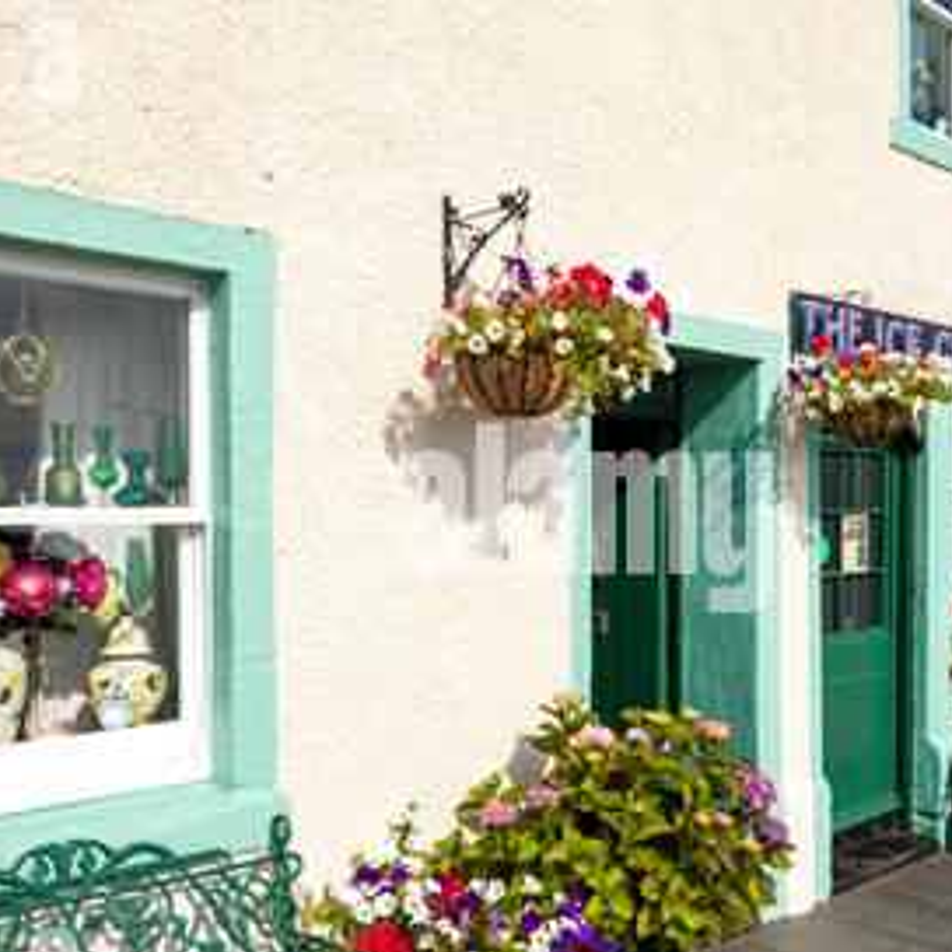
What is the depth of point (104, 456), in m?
3.541
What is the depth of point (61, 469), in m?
3.453
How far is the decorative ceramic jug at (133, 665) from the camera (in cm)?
359.4
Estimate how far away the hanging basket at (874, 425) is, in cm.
535.0
